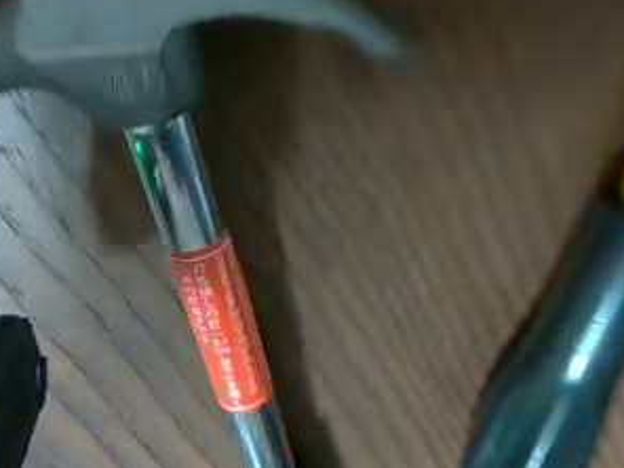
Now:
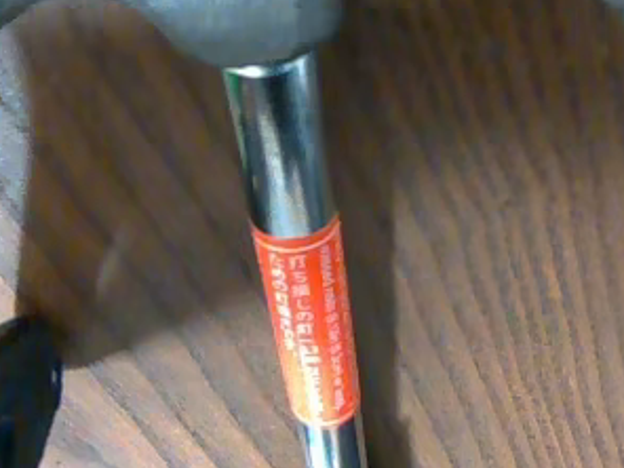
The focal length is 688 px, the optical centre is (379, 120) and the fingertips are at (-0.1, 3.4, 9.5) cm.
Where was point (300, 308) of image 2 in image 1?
[208, 307]
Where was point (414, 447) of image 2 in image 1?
[337, 443]
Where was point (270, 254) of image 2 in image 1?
[179, 265]
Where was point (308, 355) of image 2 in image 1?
[220, 347]
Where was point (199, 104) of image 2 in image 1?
[118, 165]
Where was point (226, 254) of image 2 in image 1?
[156, 282]
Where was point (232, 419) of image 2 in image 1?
[177, 430]
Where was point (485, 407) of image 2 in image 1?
[390, 397]
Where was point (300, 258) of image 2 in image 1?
[201, 265]
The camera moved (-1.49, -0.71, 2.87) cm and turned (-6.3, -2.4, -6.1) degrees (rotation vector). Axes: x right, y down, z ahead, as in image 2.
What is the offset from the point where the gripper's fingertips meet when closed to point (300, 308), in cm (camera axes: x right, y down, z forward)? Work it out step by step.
In image 1: (208, 307)
Lens distortion: small
Corrected for the turn = (208, 307) rotated by (6.3, 2.4, 6.1) degrees = (227, 210)
Parallax in y = 210 − 308 = -98 px
Pixels from centre = 210 − 120 = 90 px
Depth = (focal length × move down − pixels from centre × move ahead) ÷ parallax = (688 × (-0.71) − 90 × 2.87) ÷ (-98) = (-488.48 − 258.3) ÷ (-98) = -746.78 ÷ (-98) = 7.6 cm
Right of the camera = (x − centre x) × depth ÷ focal length = (300 − 379) × 7.6 ÷ 688 = -0.9 cm
Down from the camera = (y − centre y) × depth ÷ focal length = (308 − 120) × 7.6 ÷ 688 = 2.1 cm
Offset = (right, down, depth) − fingertips = (-0.9, 2.1, 7.6) − (-0.1, 3.4, 9.5) = (-0.8, -1.3, -1.9) cm
Would closing now pinch that exact spot? no
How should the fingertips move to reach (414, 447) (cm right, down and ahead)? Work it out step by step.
In image 1: (337, 443)
Lens distortion: small
Corrected for the turn = (337, 443) rotated by (6.3, 2.4, 6.1) degrees = (338, 350)
Parallax in y = 350 − 447 = -97 px
Pixels from centre = 350 − 120 = 230 px
Depth = (focal length × move down − pixels from centre × move ahead) ÷ parallax = (688 × (-0.71) − 230 × 2.87) ÷ (-97) = (-488.48 − 660.1) ÷ (-97) = -1148.58 ÷ (-97) = 11.8 cm
Right of the camera = (x − centre x) × depth ÷ focal length = (414 − 379) × 11.8 ÷ 688 = 0.6 cm
Down from the camera = (y − centre y) × depth ÷ focal length = (447 − 120) × 11.8 ÷ 688 = 5.6 cm
Offset = (right, down, depth) − fingertips = (0.6, 5.6, 11.8) − (-0.1, 3.4, 9.5) = (0.7, 2.2, 2.3) cm
Would closing now pinch that exact spot? no
